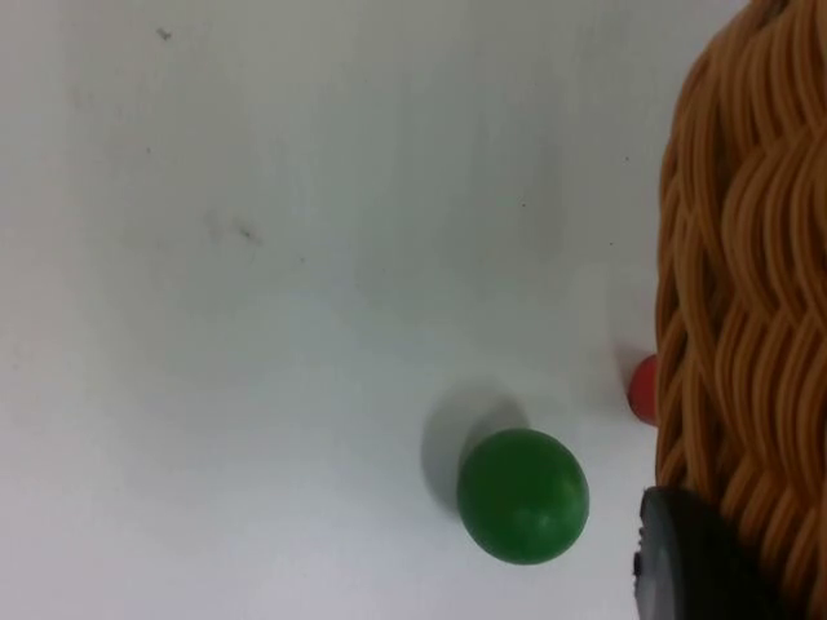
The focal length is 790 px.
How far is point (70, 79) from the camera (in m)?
0.217
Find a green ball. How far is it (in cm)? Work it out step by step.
Location: (521, 487)
Edge pixels: (523, 429), (523, 563)
Span in pixels = 563 - 429 = 134 px
Real span ≈ 4.2 cm
Depth = focal length × real span / span in pixels = 790 × 4.2 / 134 = 24.8 cm
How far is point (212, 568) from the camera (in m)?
0.244
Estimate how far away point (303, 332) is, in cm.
24.8
